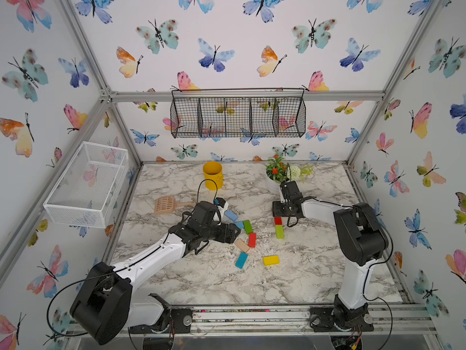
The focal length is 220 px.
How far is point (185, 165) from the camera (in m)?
1.228
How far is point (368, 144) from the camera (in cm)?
110.9
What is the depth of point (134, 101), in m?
0.997
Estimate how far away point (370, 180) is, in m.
1.104
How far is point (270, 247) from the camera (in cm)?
92.3
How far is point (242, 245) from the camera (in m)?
0.928
